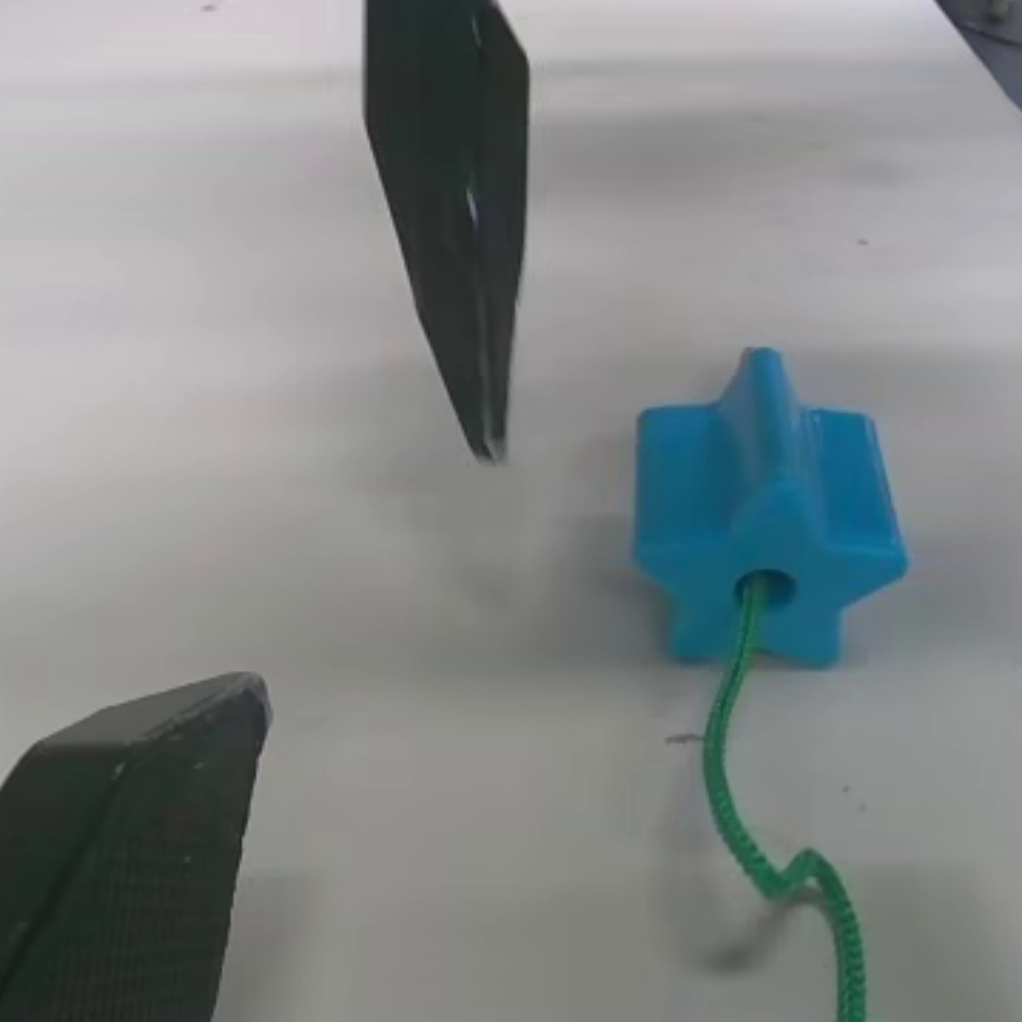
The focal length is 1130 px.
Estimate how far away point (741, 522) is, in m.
0.13
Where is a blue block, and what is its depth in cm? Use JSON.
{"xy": [755, 482], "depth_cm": 13.2}
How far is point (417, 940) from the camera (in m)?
0.12
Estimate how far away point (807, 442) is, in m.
0.14
